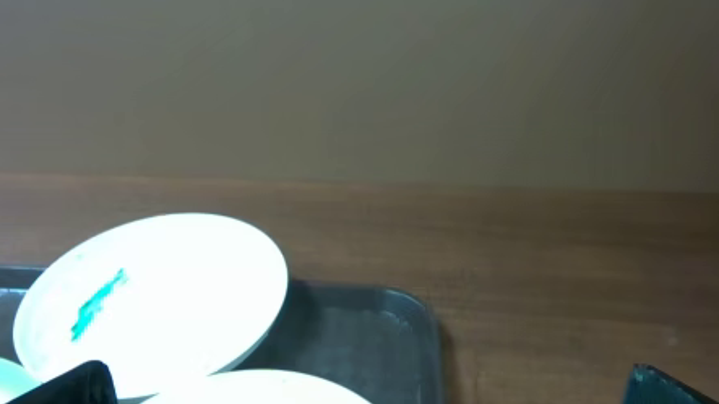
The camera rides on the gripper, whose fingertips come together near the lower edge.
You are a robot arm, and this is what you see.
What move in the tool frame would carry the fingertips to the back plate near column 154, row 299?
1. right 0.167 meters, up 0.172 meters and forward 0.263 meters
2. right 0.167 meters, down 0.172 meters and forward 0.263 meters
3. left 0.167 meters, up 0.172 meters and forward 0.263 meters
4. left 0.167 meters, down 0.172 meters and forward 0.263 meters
4. left 0.167 meters, down 0.172 meters and forward 0.263 meters
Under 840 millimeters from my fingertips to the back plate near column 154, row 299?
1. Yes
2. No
1. Yes
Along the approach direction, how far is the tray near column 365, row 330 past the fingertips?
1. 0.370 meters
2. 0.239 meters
2. 0.239 meters
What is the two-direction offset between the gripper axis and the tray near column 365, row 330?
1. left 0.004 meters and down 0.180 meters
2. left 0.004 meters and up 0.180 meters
1. left 0.004 meters and down 0.180 meters
